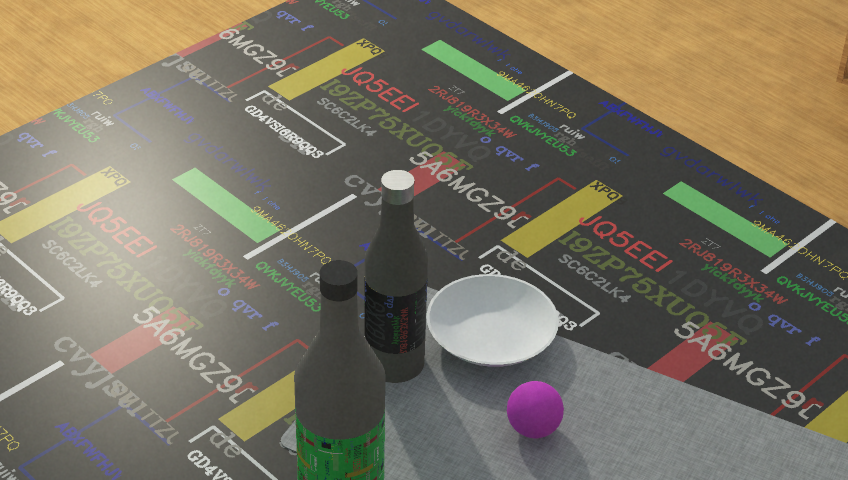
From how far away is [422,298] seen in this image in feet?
5.166

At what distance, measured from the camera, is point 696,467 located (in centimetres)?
155.3

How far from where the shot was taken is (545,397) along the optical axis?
1.546 meters

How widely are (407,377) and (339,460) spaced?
0.833 ft

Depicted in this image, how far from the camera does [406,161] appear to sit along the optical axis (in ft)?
6.246

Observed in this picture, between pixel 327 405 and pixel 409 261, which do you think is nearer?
pixel 327 405

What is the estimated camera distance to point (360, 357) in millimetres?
1340

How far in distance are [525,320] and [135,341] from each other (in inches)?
15.61

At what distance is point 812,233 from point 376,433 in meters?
0.662

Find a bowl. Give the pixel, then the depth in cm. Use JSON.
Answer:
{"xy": [492, 320], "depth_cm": 169.5}

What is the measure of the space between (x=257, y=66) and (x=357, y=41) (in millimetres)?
136

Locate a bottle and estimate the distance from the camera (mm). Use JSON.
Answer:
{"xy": [396, 283], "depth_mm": 1543}

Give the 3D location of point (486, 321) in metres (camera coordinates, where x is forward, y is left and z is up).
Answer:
(1.693, -0.064, -0.084)

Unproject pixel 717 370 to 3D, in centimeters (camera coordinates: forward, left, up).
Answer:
(165.5, -29.4, -13.1)

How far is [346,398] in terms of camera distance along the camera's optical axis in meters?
1.343

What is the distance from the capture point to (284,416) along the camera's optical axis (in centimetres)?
159.2

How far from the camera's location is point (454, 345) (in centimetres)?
166.1

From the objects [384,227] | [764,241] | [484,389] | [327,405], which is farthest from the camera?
[764,241]
